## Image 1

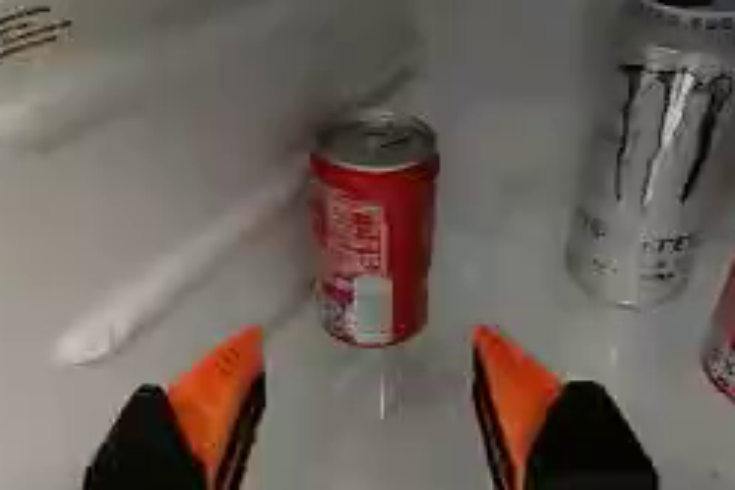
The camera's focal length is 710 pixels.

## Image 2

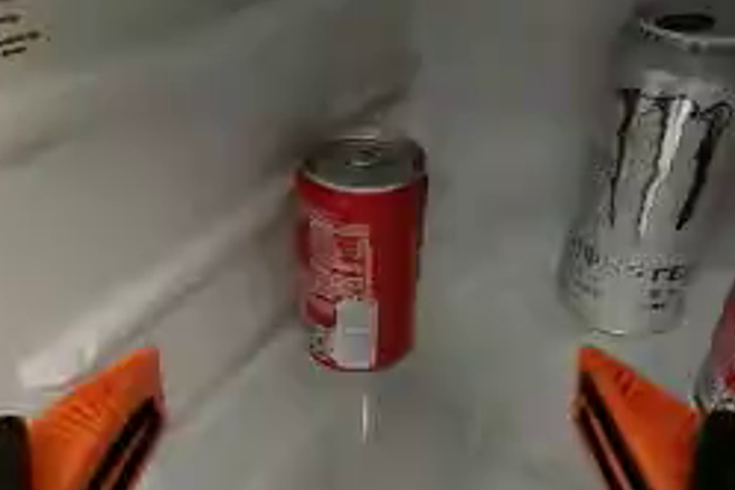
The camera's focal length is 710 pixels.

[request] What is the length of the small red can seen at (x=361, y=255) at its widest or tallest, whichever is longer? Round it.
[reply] 0.11 metres
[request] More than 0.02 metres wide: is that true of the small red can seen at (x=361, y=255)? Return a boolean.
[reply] True
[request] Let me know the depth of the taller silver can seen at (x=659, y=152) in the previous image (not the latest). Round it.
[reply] 0.31 metres
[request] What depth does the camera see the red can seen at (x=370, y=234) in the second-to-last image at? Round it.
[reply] 0.30 metres
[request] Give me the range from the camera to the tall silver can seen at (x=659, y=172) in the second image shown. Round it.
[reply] 0.30 metres
